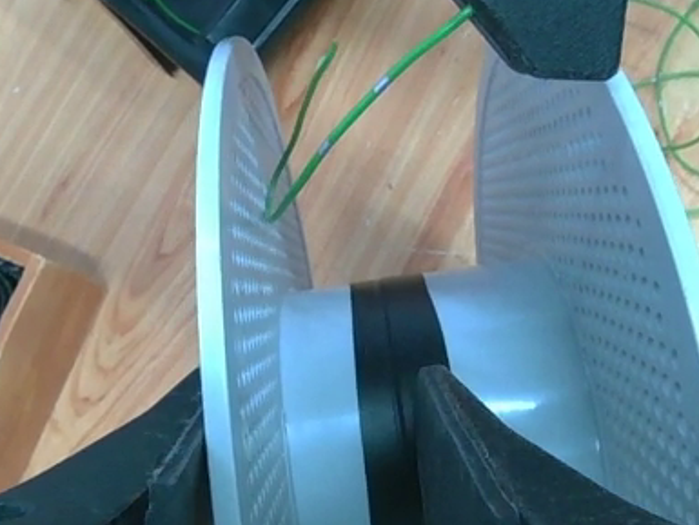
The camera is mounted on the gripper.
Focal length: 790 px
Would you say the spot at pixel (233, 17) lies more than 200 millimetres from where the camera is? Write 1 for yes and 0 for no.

1

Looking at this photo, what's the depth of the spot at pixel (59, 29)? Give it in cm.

40.5 centimetres.

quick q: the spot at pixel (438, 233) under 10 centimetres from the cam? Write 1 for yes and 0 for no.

0

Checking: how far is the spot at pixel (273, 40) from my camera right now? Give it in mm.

333 millimetres.

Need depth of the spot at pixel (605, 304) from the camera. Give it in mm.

137 millimetres.

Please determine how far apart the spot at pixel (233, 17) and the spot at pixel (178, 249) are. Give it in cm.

10.2 centimetres.

